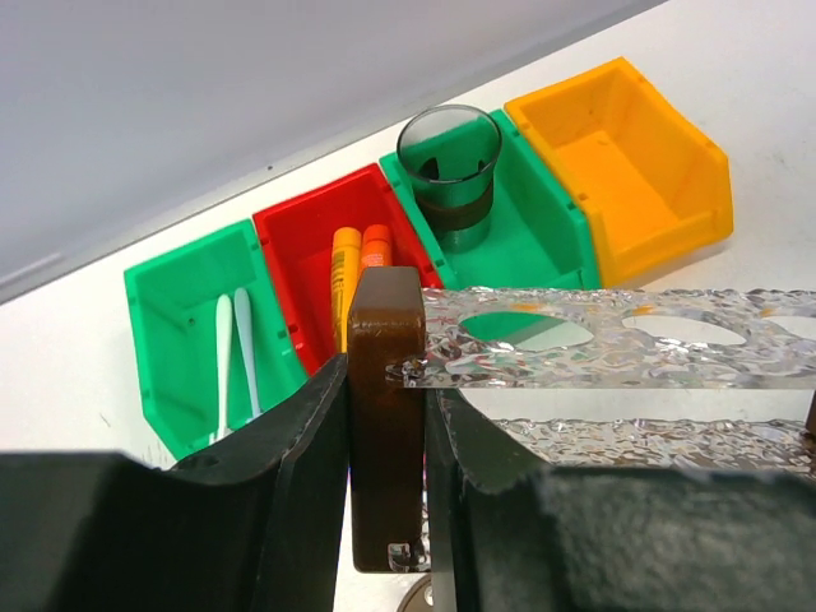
Sanity check: how long is the yellow bin really? (Unit: inches)

The real-world length of the yellow bin comes to approximately 7.1 in.

What's farther from the viewpoint: the orange toothpaste tube at <347, 242> or the brown block at <386, 318>?

Depth comparison of the orange toothpaste tube at <347, 242> and the brown block at <386, 318>: the farther is the orange toothpaste tube.

The yellow bin is how far from the camera? (Unit: inches)

In this image, the depth of the yellow bin is roughly 18.5 in.

Taking depth into account, what's the distance between the yellow bin at <647, 179> and the brown block at <386, 318>? (Unit: inches)

A straight line from the yellow bin at <647, 179> to the brown block at <386, 318> would be 17.3 in long.

